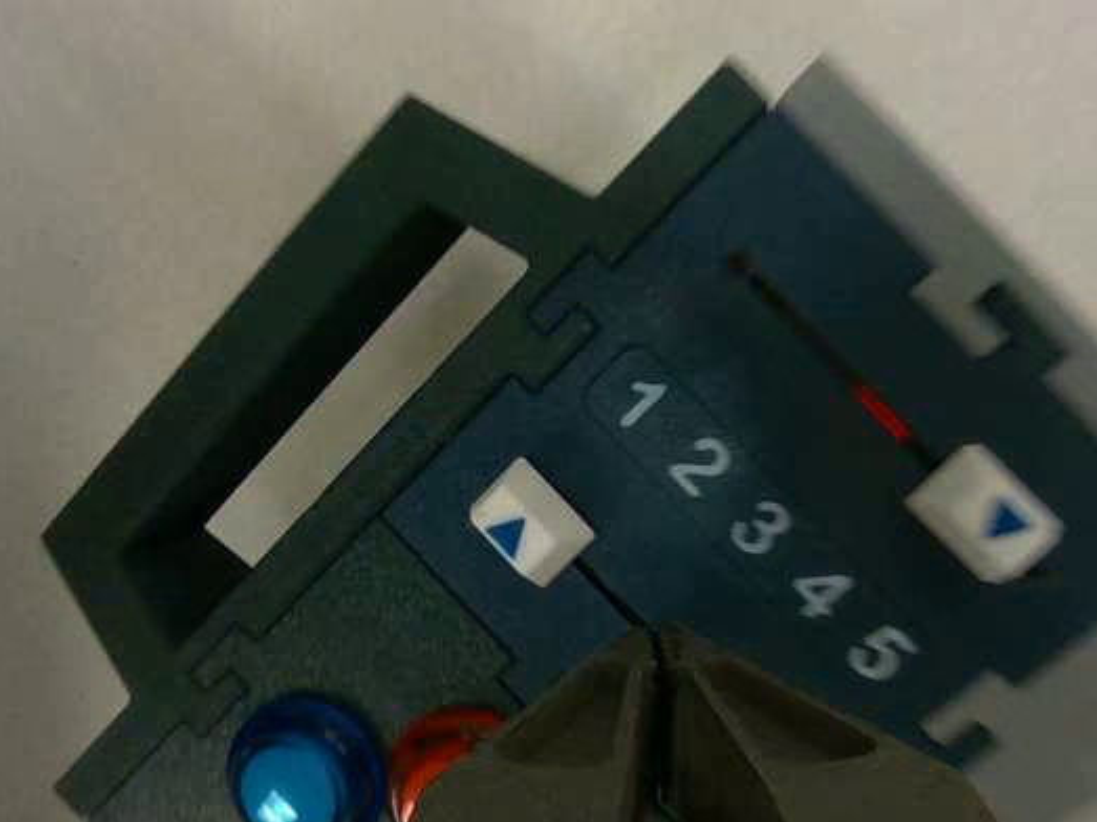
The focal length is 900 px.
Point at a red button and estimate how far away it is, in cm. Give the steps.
Position in the image: (452, 728)
Endpoints: (390, 794), (472, 706)
Apparent span = √((472 - 390)² + (794 - 706)²) = 120 px
Actual span ≈ 2.2 cm
Distance = focal length × actual span / apparent span = 900 × 2.2 / 120 = 16.5 cm
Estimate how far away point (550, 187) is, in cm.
15.0
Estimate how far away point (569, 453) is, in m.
0.157
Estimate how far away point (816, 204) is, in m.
0.143
